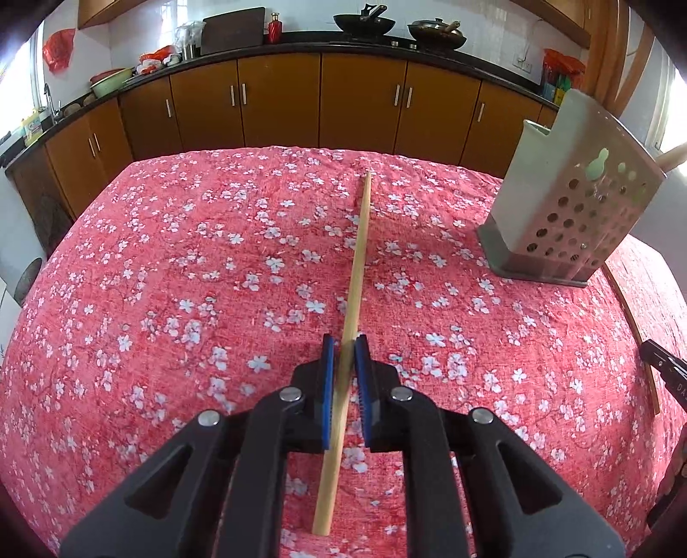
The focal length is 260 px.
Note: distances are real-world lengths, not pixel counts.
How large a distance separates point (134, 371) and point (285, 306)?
0.100 meters

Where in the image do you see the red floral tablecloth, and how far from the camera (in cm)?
(172, 279), 15.0 cm

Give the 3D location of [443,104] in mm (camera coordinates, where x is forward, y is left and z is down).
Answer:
(995, -483, -845)

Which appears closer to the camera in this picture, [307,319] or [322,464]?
[322,464]

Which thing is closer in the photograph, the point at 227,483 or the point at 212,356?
the point at 227,483

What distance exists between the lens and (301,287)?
0.154 metres

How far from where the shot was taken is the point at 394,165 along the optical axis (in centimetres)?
26.2

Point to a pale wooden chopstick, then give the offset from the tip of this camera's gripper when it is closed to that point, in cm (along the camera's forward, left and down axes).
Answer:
(356, 274), offset (2.4, -0.8, -3.8)

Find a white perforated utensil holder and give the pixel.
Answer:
(571, 206)

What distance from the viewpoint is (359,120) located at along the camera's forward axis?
1092mm

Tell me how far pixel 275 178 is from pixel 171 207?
0.334 feet

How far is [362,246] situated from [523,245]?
0.375 ft

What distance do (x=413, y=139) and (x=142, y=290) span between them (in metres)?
1.340

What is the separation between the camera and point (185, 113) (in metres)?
0.963

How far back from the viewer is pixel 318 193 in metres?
0.216

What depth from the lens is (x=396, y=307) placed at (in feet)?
0.492

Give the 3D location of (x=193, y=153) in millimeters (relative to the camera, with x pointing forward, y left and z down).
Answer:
(268, 190, -161)

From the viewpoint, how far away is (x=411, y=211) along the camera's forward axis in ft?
0.692

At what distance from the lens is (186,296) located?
0.467ft

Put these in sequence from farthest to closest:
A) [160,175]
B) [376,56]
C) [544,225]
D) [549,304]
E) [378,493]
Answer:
1. [376,56]
2. [160,175]
3. [549,304]
4. [544,225]
5. [378,493]
